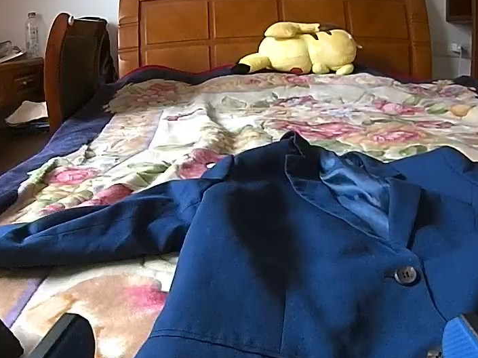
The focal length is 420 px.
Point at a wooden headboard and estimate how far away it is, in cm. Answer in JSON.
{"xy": [203, 24], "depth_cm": 169.4}
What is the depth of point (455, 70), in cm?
191.3
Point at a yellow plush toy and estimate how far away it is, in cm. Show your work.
Pixel: (302, 48)
Endpoints: (259, 46), (356, 49)
Size in pixels = sqrt((356 - 259)^2 + (49 - 46)^2) = 97 px
True size ≈ 37.8 cm
Distance = focal length * true size / size in pixels = 420 * 37.8 / 97 = 163.7 cm
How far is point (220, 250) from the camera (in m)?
0.321
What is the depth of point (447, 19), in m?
1.823
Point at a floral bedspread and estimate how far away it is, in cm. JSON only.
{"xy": [166, 131], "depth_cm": 100.4}
